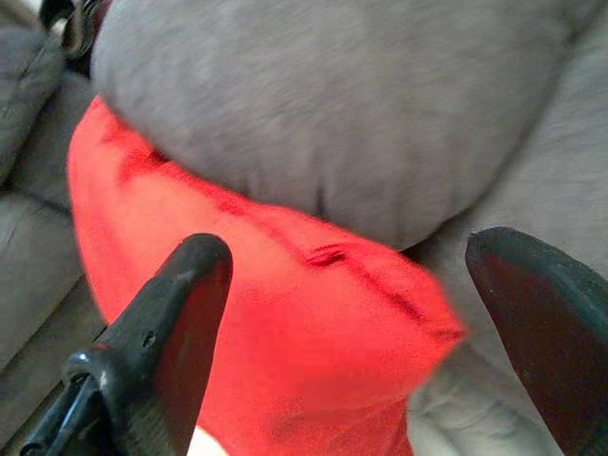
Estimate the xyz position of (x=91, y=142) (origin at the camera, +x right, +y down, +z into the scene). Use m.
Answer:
(-0.139, -0.054, 0.251)

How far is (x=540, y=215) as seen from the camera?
0.533 feet

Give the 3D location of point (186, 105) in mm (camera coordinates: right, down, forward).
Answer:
(-50, -51, 165)

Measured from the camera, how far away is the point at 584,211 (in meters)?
0.153

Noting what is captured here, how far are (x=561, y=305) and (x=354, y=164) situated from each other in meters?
0.089

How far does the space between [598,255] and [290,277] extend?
11.8 centimetres

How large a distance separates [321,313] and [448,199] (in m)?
0.074

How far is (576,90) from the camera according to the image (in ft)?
0.573

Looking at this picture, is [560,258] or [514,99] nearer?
[560,258]

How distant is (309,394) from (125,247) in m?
0.120

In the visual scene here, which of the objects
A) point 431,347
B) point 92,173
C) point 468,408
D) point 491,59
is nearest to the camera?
point 431,347

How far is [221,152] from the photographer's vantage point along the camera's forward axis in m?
0.159

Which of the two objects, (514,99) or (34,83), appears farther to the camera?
(34,83)

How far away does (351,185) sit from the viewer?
0.147m

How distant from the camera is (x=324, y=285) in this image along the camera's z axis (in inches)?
5.06

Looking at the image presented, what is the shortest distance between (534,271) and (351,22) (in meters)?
0.111

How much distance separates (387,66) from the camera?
0.142 metres

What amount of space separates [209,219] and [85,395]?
115 millimetres

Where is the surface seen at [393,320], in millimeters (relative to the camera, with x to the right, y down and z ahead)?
(28, 29, 115)

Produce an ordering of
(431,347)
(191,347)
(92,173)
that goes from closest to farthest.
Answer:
(191,347), (431,347), (92,173)

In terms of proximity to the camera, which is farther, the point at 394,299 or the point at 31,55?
the point at 31,55

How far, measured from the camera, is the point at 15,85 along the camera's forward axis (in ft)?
1.962

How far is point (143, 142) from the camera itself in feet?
0.726
